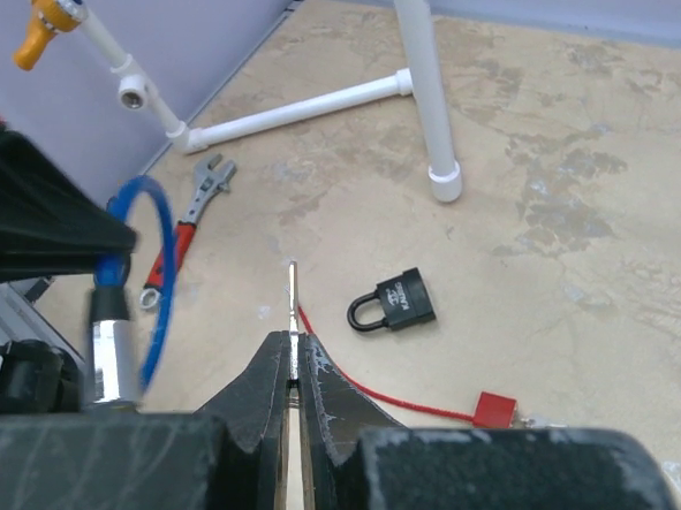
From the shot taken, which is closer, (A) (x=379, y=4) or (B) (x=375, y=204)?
(B) (x=375, y=204)

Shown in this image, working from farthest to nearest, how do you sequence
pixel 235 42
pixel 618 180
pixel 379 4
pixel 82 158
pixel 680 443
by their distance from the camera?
pixel 235 42 → pixel 379 4 → pixel 82 158 → pixel 618 180 → pixel 680 443

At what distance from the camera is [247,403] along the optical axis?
86 millimetres

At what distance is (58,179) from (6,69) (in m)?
0.527

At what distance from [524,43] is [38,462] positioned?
770 mm

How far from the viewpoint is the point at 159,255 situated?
0.660 meters

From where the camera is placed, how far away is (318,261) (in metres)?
0.602

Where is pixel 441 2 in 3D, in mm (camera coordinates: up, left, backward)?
(386, -153, -779)

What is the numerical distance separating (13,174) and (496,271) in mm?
446

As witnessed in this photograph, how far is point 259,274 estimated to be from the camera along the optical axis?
617mm

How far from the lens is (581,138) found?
1.931ft

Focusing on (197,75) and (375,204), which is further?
(197,75)

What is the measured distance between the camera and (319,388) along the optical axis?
9.5cm

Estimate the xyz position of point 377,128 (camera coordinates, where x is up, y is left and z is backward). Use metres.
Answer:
(0.172, -0.048, -0.686)

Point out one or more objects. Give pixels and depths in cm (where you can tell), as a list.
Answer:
- red cord [381,397]
- red tag [496,409]: 44.7 cm
- key [293,291]
- padlock [394,301]: 51.9 cm
- wrench [189,213]: 69.0 cm

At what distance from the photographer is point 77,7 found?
0.461 m

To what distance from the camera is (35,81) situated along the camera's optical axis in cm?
66.0

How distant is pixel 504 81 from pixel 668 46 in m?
0.184
